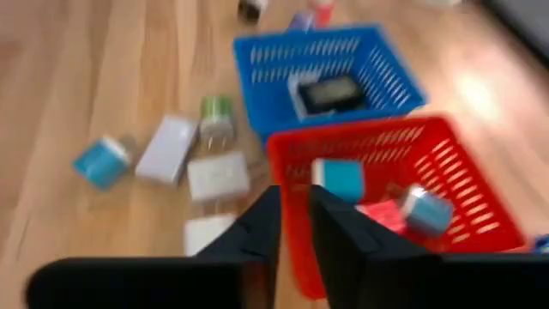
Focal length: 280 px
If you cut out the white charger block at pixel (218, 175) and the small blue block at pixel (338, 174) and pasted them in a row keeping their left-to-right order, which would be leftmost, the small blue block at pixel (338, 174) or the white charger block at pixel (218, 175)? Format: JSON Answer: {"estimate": "the white charger block"}
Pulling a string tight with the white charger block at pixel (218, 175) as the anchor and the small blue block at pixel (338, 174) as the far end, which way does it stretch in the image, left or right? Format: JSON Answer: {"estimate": "right"}
